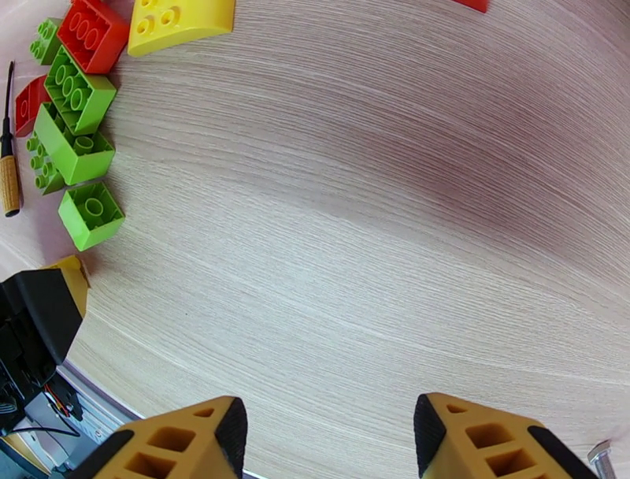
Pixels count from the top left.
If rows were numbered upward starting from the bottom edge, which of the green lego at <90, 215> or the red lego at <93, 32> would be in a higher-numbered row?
The red lego.
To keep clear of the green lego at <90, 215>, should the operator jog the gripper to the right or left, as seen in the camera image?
Right.
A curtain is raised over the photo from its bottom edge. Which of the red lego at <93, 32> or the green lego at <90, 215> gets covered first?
The green lego.
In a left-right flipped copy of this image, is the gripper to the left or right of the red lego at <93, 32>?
Left.
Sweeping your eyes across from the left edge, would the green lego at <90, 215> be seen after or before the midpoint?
Before.
